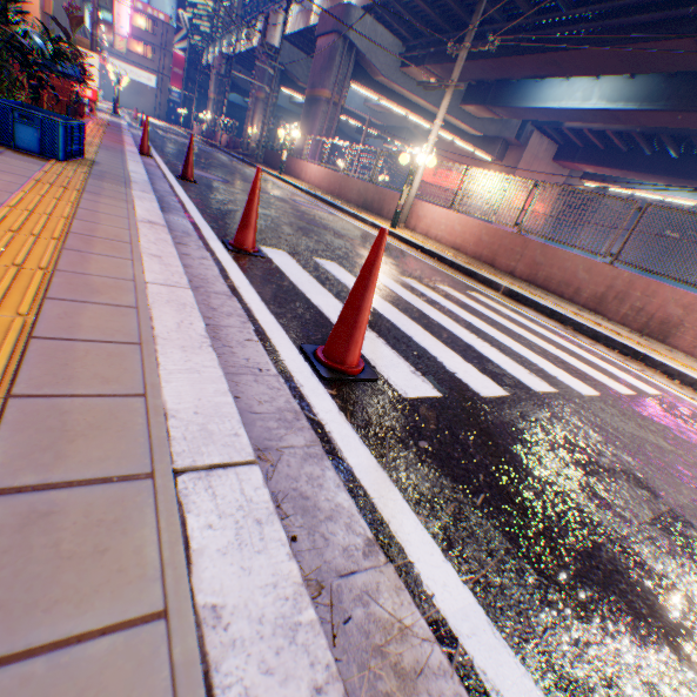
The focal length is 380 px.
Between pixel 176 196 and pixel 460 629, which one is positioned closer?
pixel 460 629

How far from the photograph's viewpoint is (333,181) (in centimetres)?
1796

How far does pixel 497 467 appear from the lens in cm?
186

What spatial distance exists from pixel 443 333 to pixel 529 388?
3.26ft

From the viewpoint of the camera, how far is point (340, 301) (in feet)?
11.8

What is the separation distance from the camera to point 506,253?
9.79m

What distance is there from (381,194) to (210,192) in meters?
8.65

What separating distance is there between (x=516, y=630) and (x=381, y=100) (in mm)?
30781

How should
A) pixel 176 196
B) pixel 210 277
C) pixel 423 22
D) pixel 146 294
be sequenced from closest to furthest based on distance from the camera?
pixel 146 294 → pixel 210 277 → pixel 176 196 → pixel 423 22

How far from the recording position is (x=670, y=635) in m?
1.25

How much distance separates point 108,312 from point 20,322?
31 cm

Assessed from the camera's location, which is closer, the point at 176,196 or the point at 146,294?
the point at 146,294

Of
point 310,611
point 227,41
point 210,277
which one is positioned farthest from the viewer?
point 227,41

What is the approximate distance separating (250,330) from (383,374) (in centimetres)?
88

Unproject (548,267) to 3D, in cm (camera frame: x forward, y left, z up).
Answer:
(880, -470, 189)

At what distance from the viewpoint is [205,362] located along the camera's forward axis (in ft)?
4.89

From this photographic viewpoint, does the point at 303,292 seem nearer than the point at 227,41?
Yes

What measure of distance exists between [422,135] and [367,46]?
21.1m

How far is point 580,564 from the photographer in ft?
4.66

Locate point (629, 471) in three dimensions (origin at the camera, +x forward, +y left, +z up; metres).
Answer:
(2.28, -1.75, -0.77)

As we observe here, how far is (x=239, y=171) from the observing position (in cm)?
1590

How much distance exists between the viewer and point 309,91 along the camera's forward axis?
24.7m

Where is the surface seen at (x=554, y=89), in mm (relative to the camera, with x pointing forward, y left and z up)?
(20830, -11286, 14133)
